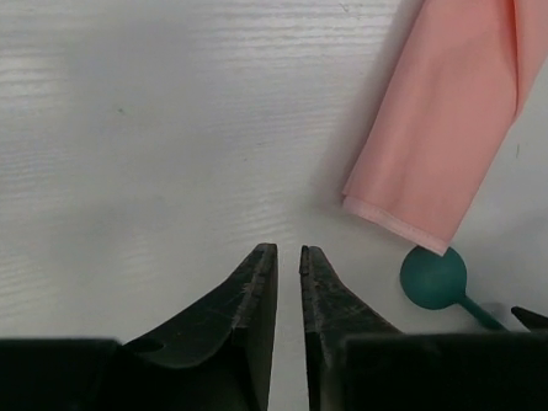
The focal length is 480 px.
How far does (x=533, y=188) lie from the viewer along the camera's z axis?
31.4cm

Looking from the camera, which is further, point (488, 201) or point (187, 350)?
point (488, 201)

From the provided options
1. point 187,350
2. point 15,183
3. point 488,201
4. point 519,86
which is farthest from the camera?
point 488,201

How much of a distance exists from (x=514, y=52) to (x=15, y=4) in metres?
0.245

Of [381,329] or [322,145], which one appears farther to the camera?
[322,145]

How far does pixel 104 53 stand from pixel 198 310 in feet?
0.516

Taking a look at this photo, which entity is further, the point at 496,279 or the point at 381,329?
the point at 496,279

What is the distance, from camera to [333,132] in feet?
0.837

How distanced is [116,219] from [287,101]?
0.101 metres

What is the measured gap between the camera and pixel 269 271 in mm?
127

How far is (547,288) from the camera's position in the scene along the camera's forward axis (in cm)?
34.4

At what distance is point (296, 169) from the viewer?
0.833ft

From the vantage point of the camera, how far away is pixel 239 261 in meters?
0.257

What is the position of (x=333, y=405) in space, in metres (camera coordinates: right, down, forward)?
(0.006, 0.020, 0.048)

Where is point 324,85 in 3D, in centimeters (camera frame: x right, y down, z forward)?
(2.6, -6.2, 24.7)

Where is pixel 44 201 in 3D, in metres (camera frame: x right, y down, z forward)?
(-0.101, -0.002, 0.219)

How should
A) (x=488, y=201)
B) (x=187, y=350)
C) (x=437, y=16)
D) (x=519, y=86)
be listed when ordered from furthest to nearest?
(x=488, y=201) > (x=519, y=86) > (x=437, y=16) > (x=187, y=350)

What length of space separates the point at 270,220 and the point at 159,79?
8.9 centimetres

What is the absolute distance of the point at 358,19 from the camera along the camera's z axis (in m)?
0.244

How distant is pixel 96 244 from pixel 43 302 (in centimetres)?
3.6

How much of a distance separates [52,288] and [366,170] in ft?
0.525

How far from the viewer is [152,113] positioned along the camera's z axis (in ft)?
0.734

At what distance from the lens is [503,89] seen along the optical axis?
10.27 inches
